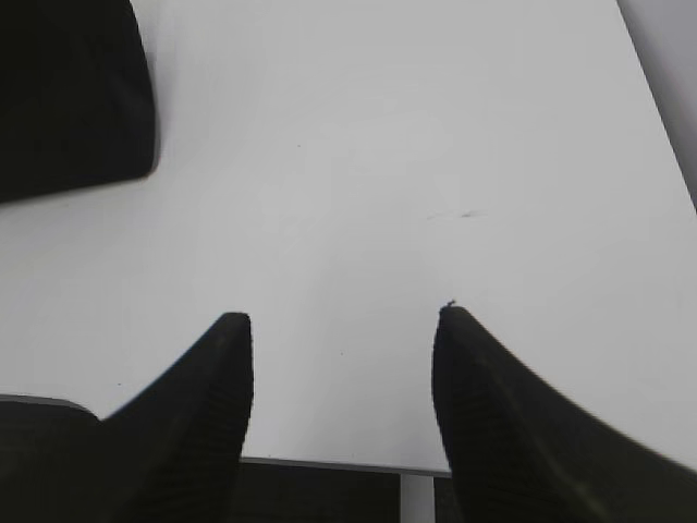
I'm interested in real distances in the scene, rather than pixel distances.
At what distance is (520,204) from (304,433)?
8.70 inches

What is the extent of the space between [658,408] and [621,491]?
1.029 feet

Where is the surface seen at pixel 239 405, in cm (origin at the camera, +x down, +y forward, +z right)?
(3.2, 10.5, -2.2)

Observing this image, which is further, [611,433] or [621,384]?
[621,384]

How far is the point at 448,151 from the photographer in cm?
42.0

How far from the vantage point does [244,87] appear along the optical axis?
45.5 centimetres

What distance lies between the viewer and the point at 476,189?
15.83 inches

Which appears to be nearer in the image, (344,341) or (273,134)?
(344,341)

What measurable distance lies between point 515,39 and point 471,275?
0.245 m

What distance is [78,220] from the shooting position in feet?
1.280

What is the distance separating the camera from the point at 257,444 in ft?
1.045

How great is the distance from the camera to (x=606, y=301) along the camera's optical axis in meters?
0.356

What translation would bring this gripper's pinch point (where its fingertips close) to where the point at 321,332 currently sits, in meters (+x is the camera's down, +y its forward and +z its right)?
(0.034, 0.227, -0.018)

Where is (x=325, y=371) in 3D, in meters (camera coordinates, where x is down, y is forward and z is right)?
(0.082, 0.337, -0.016)

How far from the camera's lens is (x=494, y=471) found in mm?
83

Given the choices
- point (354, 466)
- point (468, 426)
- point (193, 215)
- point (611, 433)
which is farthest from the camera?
point (193, 215)

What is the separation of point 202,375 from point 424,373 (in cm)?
26.4

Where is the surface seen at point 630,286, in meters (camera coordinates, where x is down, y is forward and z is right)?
(0.030, 0.362, 0.187)

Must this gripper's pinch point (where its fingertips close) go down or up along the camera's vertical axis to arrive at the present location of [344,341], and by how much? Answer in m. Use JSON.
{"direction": "down", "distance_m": 0.039}

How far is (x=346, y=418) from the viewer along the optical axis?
324mm

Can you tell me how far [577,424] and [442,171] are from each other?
1.136 feet

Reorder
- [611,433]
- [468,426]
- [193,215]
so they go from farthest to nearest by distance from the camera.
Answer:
[193,215] → [468,426] → [611,433]

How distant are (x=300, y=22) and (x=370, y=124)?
0.456 feet

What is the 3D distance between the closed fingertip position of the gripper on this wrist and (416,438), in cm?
22.2

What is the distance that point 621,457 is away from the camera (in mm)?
67

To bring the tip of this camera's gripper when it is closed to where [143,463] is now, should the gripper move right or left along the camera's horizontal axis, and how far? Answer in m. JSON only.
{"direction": "left", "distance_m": 0.024}

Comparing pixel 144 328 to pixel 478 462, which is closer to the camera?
pixel 478 462
